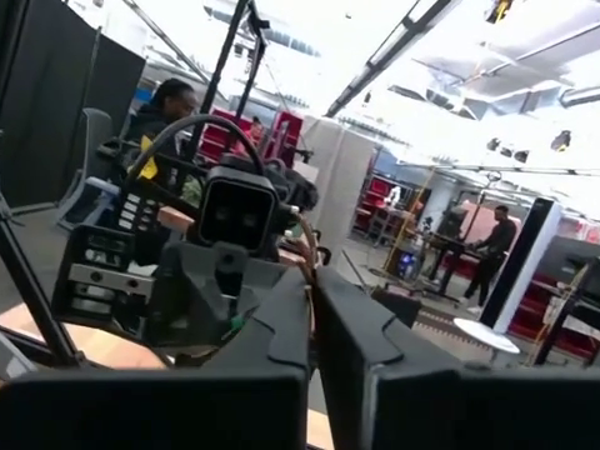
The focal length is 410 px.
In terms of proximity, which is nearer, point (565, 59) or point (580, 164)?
point (565, 59)

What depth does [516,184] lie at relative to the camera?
4.922 metres

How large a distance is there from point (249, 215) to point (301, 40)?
4.657 m

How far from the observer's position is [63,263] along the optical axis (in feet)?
0.716

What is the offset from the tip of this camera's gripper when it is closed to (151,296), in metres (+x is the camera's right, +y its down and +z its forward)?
(-0.083, 0.021, 0.106)

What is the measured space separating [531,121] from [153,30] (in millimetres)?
4366

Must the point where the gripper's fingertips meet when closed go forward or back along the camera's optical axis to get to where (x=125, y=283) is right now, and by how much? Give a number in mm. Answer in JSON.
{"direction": "forward", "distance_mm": 114}

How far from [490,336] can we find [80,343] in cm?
275.2

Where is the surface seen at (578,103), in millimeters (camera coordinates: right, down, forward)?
(2799, -1232, 4280)

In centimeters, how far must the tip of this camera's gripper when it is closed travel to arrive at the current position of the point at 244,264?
12.2

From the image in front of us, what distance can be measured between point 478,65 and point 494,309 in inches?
110.80

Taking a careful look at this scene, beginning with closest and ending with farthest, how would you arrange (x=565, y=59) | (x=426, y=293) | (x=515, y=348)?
(x=515, y=348) → (x=565, y=59) → (x=426, y=293)

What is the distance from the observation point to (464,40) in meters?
3.976

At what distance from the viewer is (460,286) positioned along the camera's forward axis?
5.012 m

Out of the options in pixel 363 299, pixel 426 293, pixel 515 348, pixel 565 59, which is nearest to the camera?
pixel 363 299

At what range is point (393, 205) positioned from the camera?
16.519 feet

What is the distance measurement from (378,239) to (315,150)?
149.7 cm

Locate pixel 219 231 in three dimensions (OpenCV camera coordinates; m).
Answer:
(-0.052, 0.004, 0.259)

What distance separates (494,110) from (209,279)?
538.4 centimetres

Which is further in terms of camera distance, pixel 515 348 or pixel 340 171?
pixel 340 171

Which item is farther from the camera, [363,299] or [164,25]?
[164,25]

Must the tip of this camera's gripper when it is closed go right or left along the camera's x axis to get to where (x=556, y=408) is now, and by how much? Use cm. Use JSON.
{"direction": "right", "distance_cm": 2.0}

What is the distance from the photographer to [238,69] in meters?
4.010

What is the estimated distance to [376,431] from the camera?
62 millimetres

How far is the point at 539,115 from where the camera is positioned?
4648mm

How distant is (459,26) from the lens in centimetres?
372.8

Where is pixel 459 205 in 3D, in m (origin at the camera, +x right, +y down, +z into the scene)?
(1.911, -0.235, 5.040)
